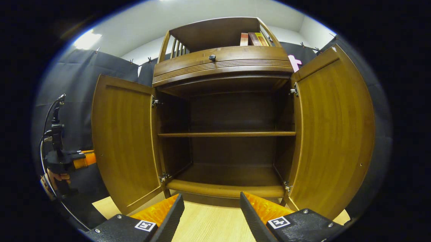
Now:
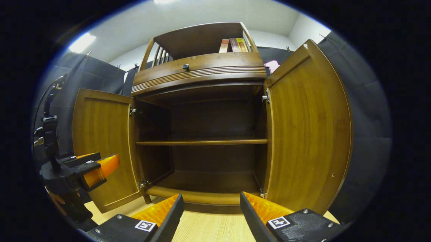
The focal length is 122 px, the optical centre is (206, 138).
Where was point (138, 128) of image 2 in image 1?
[160, 120]
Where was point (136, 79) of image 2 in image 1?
[157, 70]
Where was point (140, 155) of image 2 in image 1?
[162, 147]
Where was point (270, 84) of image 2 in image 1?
[298, 79]
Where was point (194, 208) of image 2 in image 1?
[216, 202]
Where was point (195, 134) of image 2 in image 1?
[217, 126]
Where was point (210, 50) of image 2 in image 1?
[230, 43]
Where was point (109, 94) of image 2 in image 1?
[131, 83]
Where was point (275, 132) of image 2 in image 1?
[305, 124]
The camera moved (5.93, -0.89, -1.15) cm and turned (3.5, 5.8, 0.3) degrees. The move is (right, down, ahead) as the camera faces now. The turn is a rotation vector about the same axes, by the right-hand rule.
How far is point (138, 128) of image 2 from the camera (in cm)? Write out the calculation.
Match in image 1: (160, 120)
Lens distortion: too large to triangulate
Estimated depth: about 51.4 cm
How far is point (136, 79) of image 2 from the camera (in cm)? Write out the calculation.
Match in image 1: (157, 70)
Lens distortion: too large to triangulate
Estimated depth: about 43.7 cm
